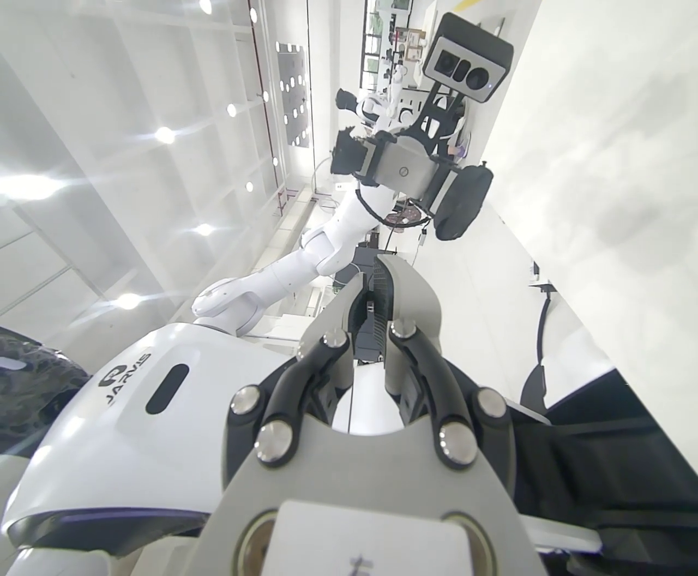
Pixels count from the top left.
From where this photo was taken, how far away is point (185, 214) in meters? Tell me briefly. About 4.86 meters.
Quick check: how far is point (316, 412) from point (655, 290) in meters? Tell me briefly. Straight line: 0.31 meters.
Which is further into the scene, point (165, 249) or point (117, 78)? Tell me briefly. I'd go with point (165, 249).
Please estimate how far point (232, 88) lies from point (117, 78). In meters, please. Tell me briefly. About 2.34 meters.
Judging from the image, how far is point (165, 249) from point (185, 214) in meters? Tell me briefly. Around 0.78 meters.
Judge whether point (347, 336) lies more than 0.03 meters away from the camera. yes
